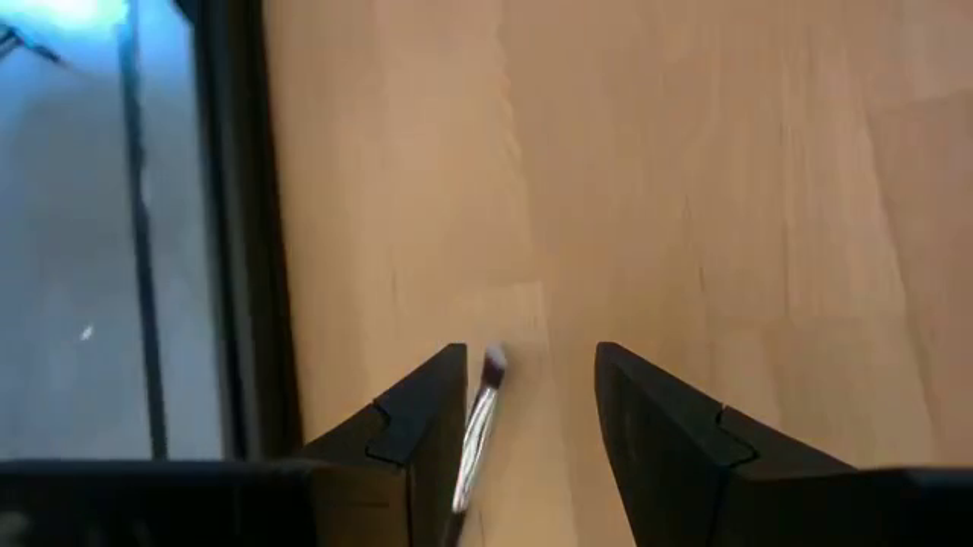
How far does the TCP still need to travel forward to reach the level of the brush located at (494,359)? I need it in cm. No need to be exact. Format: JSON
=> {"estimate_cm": 6}
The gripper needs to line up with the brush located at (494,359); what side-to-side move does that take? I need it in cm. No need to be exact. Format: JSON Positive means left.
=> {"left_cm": 1}
